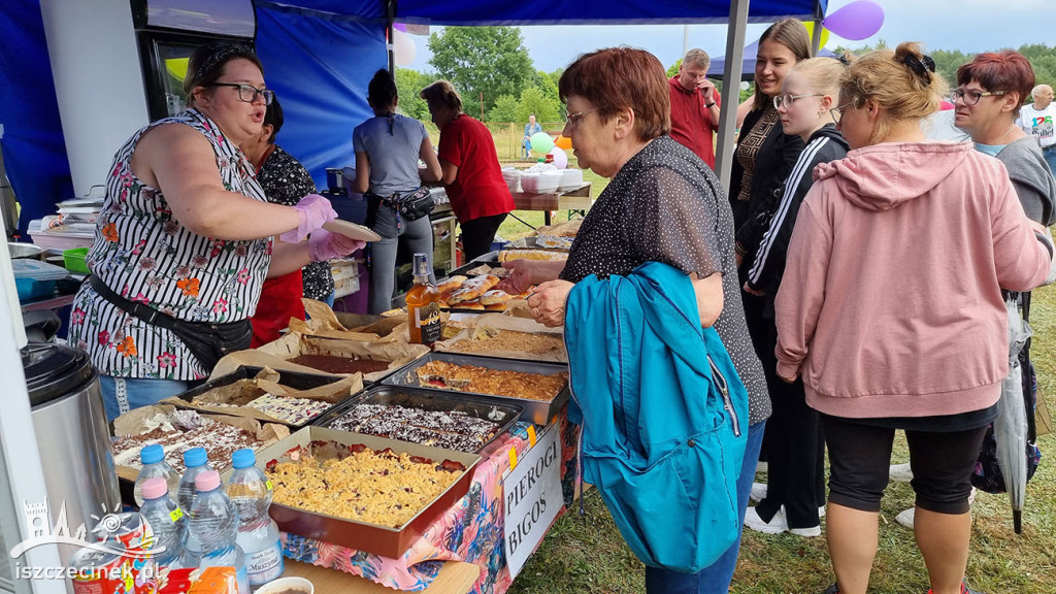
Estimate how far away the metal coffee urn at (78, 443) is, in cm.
92.6
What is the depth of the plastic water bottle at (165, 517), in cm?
103.2
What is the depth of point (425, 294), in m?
2.449
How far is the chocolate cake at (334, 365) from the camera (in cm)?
236.3
